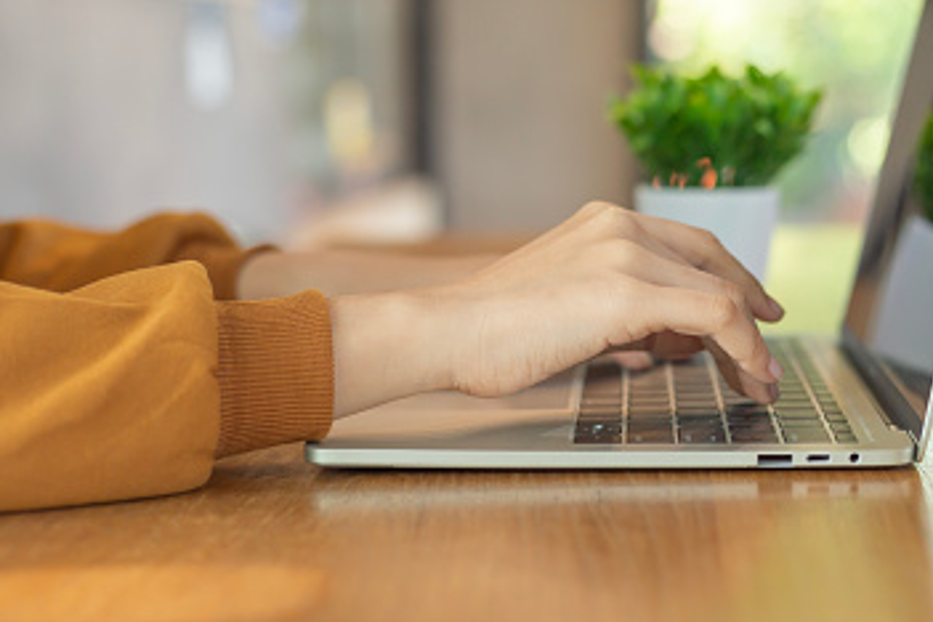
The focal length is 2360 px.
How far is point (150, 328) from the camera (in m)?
0.778
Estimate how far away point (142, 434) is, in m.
0.774
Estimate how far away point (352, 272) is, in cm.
107.3
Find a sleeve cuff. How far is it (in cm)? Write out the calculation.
Pixel: (275, 373)
Edge pixels: (261, 447), (285, 299)
Size in pixels = √((285 - 261)² + (447 - 299)²) = 150 px
Physical size ≈ 5.1 cm
Distance from the camera = focal length × physical size / size in pixels = 2360 × 5.1 / 150 = 80.2 cm
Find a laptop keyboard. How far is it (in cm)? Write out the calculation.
Pixel: (708, 405)
Edge pixels: (580, 405), (838, 405)
Size in pixels = 838 - 580 = 258 px
Physical size ≈ 9.7 cm
Distance from the camera = focal length × physical size / size in pixels = 2360 × 9.7 / 258 = 88.7 cm
